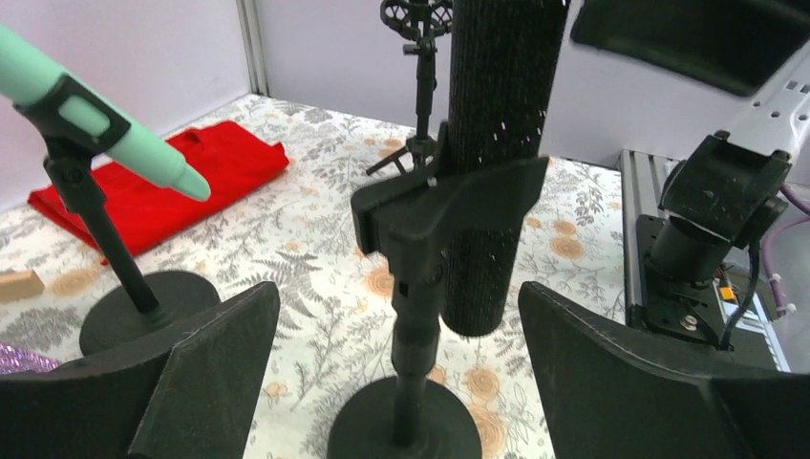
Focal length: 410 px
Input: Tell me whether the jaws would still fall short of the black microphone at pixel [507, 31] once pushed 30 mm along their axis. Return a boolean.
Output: true
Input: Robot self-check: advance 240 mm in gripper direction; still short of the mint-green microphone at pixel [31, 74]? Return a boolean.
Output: false
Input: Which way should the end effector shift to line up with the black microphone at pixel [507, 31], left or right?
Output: right
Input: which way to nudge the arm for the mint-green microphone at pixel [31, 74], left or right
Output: left
